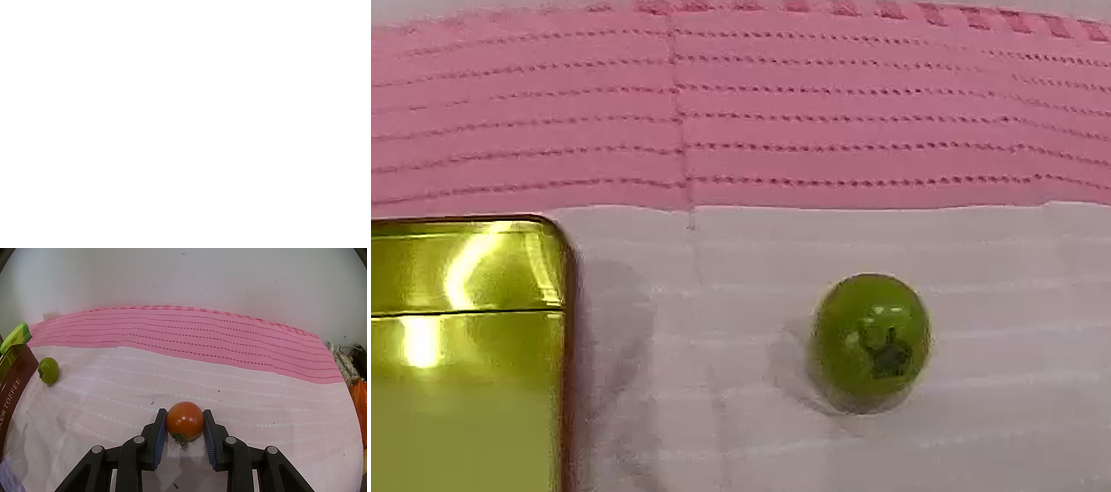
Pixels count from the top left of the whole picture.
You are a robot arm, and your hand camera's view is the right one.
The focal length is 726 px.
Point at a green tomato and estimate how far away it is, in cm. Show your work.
Position in the image: (869, 341)
Edges: (809, 342), (931, 342)
Size in pixels = 931 − 809 = 122 px
Real size ≈ 3.6 cm
Distance = focal length × real size ÷ size in pixels = 726 × 3.6 ÷ 122 = 21.4 cm
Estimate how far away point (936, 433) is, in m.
0.218
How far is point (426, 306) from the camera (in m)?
0.233
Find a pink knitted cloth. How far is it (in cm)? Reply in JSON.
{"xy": [825, 107], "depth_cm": 30.8}
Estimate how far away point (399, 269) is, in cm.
21.6
